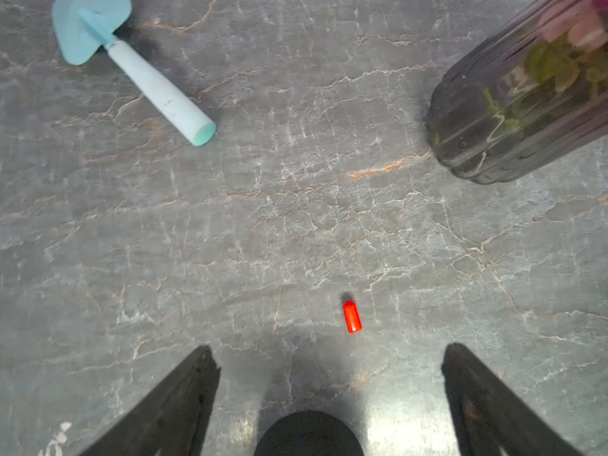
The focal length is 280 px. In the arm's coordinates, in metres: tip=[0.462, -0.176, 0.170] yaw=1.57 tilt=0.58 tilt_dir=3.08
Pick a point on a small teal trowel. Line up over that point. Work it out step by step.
Small teal trowel: at (90, 8)
Where the gripper would land: (317, 285)
Offset right in the picture ≈ -0.194 m
Offset up in the picture ≈ 0.224 m
Picture right, in the arm's axes = (cos(yaw), sin(yaw)) = (cos(1.57), sin(1.57)) = (0.001, 1.000)
Picture up, in the arm's axes = (-sin(yaw), cos(yaw)) = (-1.000, 0.001)
Move = offset right × picture right + offset up × picture up = -0.194 × (0.001, 1.000) + 0.224 × (-1.000, 0.001) = (-0.224, -0.194) m
New position = tip + move = (0.462, -0.176) + (-0.224, -0.194) = (0.238, -0.370) m
Length of the move = √((-0.224)² + (-0.194)²) = 0.296 m
Lined up before the move (within 0.02 m)? 0.296 ≥ 0.02, so no
